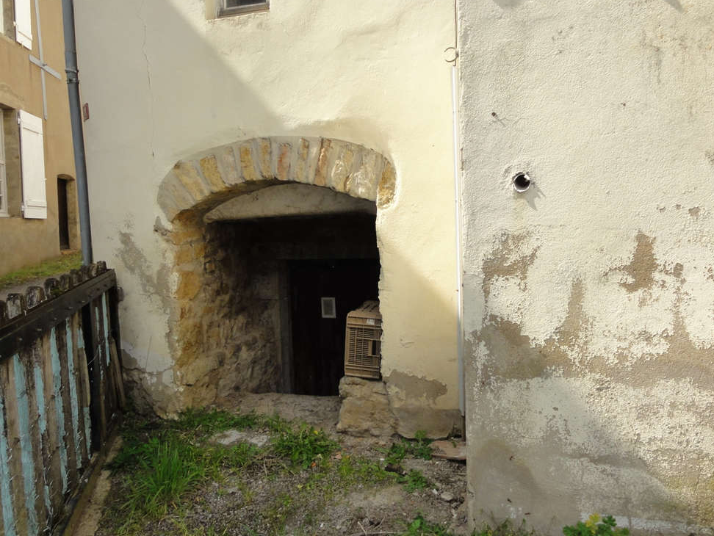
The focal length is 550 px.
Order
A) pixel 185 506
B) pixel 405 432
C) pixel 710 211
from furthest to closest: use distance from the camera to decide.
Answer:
pixel 405 432, pixel 185 506, pixel 710 211

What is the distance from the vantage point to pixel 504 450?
2389 mm

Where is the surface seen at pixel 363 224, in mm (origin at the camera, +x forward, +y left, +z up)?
(4905, -56, 390)

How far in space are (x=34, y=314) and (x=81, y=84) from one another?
7.00 feet

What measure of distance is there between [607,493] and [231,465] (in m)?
2.07

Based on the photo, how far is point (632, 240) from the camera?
221 cm

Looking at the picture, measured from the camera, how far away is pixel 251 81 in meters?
3.54

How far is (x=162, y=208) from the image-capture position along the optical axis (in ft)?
12.3

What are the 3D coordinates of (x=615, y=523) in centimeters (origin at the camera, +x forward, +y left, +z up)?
(229, -107, -106)

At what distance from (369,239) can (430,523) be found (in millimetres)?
2711

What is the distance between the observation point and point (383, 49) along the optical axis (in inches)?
130

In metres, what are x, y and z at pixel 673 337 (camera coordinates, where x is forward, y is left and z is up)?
(2.20, -1.26, -0.28)

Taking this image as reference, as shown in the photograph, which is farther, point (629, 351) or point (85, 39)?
point (85, 39)

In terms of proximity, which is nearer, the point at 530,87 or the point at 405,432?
the point at 530,87

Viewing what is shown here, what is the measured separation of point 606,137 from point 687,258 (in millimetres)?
573

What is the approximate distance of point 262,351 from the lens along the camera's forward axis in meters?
5.08

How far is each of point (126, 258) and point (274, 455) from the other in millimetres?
1704

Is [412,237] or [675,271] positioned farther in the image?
[412,237]

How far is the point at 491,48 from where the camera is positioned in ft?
7.42

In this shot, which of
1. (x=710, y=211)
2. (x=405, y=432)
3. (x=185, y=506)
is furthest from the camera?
(x=405, y=432)

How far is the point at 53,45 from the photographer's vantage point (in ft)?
30.0

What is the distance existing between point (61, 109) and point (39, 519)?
8689 mm

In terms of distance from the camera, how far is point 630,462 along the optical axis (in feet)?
7.46
